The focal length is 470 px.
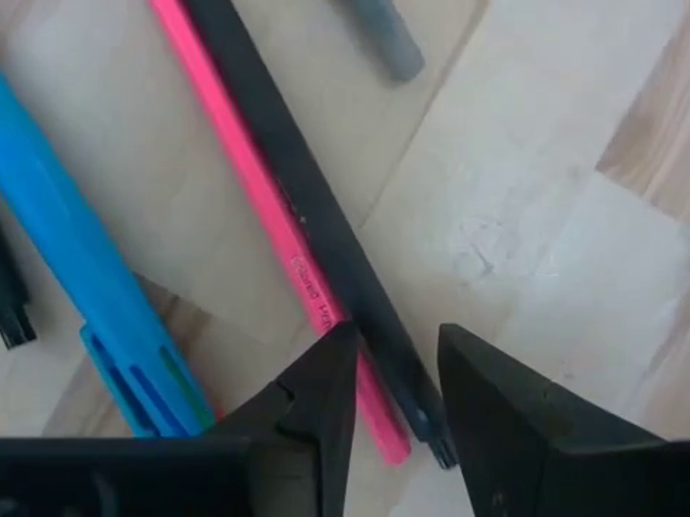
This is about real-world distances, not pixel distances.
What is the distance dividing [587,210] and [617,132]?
21mm

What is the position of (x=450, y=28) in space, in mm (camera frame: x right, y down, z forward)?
(26, -57, 114)

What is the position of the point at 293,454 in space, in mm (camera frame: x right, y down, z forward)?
(-5, 20, 46)

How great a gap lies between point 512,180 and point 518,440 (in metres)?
0.070

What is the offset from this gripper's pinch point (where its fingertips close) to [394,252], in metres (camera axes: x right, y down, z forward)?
(0.000, -0.021, 0.007)

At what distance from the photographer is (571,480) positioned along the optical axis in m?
0.053

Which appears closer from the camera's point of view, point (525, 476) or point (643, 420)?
point (525, 476)

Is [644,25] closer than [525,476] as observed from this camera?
No

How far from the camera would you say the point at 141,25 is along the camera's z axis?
11.2cm

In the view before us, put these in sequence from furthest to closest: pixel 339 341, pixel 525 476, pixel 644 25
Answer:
1. pixel 644 25
2. pixel 339 341
3. pixel 525 476

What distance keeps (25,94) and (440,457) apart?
0.442ft

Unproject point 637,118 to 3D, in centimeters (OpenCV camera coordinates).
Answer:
(7.4, -3.5, 11.6)

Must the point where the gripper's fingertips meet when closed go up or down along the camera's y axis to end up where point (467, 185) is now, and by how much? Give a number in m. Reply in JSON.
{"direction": "up", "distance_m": 0.037}

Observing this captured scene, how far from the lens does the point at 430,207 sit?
116mm

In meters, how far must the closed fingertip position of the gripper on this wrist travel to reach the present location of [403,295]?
0.013

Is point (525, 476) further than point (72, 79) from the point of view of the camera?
No

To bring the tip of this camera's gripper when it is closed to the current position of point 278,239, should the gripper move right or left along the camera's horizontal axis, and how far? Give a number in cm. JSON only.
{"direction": "left", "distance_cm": 2.8}

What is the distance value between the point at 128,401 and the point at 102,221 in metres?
0.044

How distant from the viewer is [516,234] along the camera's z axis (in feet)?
0.382

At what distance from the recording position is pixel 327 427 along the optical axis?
0.211 ft

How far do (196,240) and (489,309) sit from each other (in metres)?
0.075

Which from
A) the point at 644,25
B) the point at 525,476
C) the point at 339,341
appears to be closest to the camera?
the point at 525,476

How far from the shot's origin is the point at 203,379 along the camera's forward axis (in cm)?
11.7

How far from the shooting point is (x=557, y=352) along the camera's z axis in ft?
0.387

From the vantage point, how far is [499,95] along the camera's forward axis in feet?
0.377

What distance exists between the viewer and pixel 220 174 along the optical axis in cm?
11.4

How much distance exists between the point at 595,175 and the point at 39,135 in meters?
0.135
